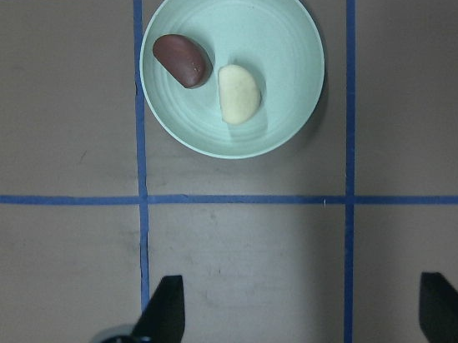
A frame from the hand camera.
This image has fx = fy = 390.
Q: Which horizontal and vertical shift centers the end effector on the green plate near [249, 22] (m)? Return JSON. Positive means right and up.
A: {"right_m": -0.035, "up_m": 0.165}
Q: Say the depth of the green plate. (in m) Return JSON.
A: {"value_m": 0.437}
